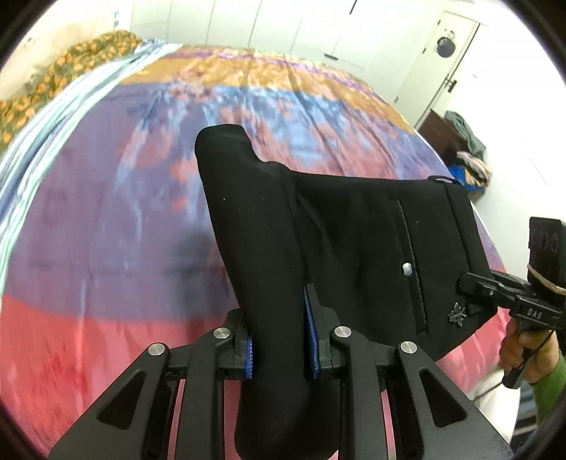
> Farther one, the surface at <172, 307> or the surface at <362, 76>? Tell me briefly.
the surface at <362, 76>
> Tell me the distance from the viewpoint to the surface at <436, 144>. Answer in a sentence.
Its depth is about 148.0cm.
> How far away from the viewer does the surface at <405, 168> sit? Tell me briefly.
Maybe 53.5cm.
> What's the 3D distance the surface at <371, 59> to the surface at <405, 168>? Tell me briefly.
Around 205.5cm.
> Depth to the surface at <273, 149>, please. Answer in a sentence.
I'd say 41.4cm.
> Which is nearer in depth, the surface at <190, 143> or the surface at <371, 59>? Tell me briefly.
The surface at <190, 143>, I think.
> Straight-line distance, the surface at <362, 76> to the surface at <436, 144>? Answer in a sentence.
It's about 108.8cm.
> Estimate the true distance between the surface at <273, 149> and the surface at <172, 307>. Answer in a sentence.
It's about 33.7cm.
